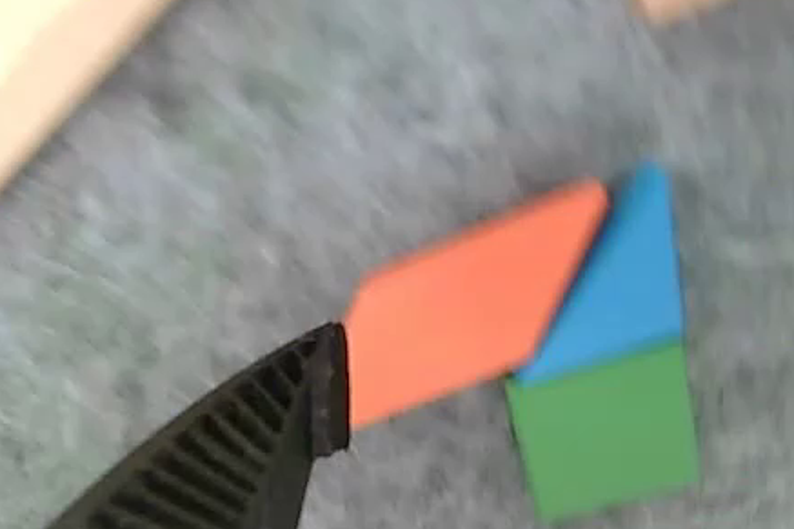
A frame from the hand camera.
Q: Looking at the green square at (605, 428), how wide is it?
A: Roughly 0.035 m
Q: Between the green square at (605, 428) and the orange parallelogram at (471, 302), how far is it?
A: Roughly 0.040 m
Q: Range to the light blue triangle at (625, 284)?
A: Roughly 0.155 m
